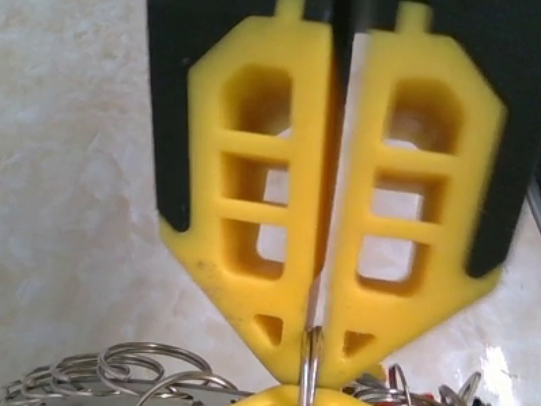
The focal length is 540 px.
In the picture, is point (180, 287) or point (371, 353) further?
point (180, 287)

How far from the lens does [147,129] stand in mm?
434

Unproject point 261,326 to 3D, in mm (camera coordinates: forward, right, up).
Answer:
(91, -1, -21)

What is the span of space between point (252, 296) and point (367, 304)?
0.019 meters

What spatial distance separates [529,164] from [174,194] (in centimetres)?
5.3

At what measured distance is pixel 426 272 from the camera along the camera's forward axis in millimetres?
80

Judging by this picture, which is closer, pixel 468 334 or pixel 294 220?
pixel 294 220

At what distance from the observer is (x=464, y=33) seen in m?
0.068

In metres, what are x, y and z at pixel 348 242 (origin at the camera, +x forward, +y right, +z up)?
(0.081, 0.012, -0.006)

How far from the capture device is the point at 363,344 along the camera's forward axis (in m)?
0.088

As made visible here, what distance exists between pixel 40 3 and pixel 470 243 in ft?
1.913

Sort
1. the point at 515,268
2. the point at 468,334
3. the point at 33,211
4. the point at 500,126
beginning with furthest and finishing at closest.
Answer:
the point at 33,211 > the point at 515,268 > the point at 468,334 > the point at 500,126

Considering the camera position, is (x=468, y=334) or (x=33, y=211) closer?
(x=468, y=334)

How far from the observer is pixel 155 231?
1.217 ft

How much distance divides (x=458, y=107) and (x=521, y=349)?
0.913 ft

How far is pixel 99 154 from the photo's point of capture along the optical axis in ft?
1.378

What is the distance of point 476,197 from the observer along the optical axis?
7.5 cm

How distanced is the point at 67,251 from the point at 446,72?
13.35 inches

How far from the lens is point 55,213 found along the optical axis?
1.265 ft

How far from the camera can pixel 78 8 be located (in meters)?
0.547

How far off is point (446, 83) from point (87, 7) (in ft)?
1.796

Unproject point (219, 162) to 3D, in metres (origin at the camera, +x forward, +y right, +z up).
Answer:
(0.082, -0.008, 0.006)

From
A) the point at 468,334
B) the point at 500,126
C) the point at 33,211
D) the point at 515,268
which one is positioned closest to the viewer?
the point at 500,126
